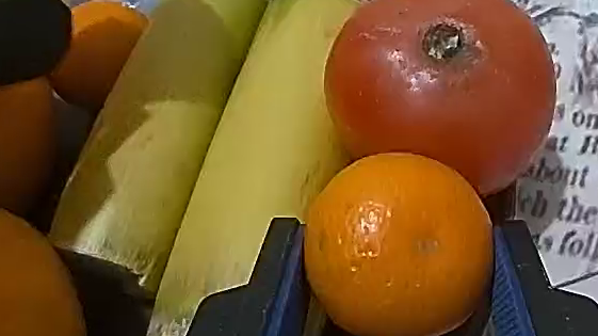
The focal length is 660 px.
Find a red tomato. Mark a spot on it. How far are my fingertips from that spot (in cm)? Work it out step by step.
Where the fingertips would meet: at (397, 263), depth ≈ 12.9 cm
Red tomato: at (438, 70), depth ≈ 12.6 cm
Ahead = object depth − fingertip depth = 12.6 − 12.9 = -0.3 cm
Right of the fingertips ≈ 0.8 cm
Down from the fingertips ≈ -3.9 cm
Total distance = √(ahead² + right² + down²) = √((-0.3)² + 0.8² + (-3.9)²) = 4.0 cm
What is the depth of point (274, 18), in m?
0.175
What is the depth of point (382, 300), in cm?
10.2
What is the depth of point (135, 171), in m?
0.148
